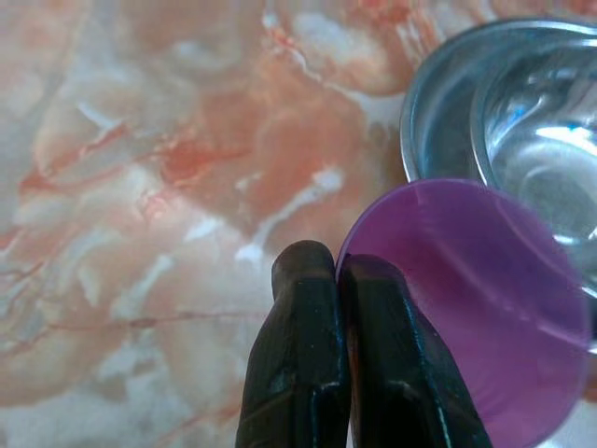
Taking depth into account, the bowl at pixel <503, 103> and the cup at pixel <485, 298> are 122 millimetres apart.
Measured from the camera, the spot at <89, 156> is 225 millimetres away.
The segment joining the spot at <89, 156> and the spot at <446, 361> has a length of 230 millimetres.
